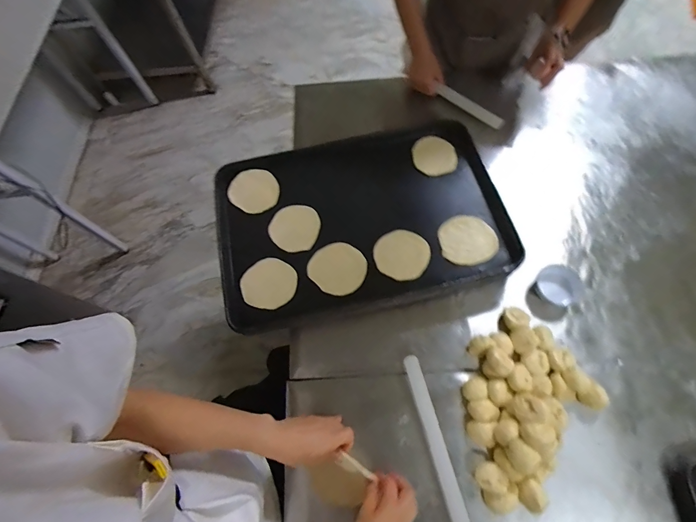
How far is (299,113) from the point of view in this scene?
929 mm

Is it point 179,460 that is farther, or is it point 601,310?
point 601,310

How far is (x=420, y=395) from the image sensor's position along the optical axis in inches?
25.21

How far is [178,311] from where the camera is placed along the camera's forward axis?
4.644 ft

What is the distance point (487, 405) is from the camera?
2.036ft

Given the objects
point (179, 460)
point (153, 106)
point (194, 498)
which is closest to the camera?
point (194, 498)

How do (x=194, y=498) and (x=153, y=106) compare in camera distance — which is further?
(x=153, y=106)

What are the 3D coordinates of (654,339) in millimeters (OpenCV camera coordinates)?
(573, 147, 655)

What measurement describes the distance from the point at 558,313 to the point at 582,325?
45 mm

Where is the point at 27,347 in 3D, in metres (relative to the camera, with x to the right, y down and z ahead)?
(-0.213, 0.058, 0.233)

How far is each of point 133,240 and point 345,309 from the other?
1.265 m

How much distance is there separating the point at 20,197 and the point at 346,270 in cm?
117.9

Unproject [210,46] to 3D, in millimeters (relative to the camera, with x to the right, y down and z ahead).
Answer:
(-792, -1239, 2022)

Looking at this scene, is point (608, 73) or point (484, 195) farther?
point (608, 73)

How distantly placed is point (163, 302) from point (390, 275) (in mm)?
1135

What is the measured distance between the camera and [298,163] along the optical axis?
30.94 inches

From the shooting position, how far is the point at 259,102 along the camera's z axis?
1.835 metres

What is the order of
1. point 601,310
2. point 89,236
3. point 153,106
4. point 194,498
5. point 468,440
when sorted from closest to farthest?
point 194,498 → point 468,440 → point 601,310 → point 89,236 → point 153,106

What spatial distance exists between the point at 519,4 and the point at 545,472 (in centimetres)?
94.0

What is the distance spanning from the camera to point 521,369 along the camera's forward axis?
2.064ft

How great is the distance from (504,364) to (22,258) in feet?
5.867

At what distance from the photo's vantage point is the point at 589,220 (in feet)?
2.597

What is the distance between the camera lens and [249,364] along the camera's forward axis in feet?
4.389
